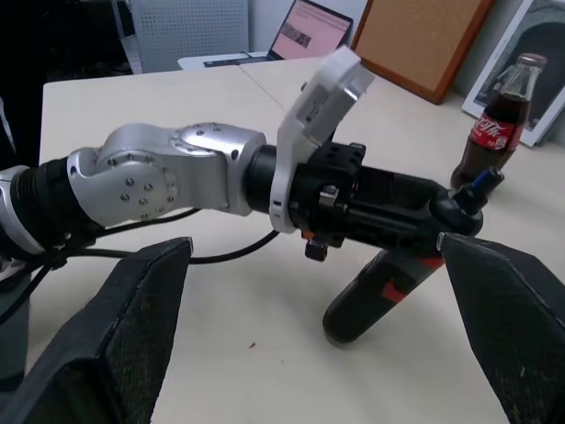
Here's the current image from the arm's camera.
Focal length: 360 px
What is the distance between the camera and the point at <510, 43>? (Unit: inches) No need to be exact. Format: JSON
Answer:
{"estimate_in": 24}
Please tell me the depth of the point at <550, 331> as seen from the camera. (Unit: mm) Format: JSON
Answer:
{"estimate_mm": 61}
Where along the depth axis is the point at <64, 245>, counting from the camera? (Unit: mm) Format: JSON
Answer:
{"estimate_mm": 249}
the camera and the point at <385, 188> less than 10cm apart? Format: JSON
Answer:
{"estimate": false}
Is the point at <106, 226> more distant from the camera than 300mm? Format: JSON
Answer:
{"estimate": false}
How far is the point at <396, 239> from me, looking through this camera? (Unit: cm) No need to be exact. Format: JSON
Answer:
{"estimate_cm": 21}
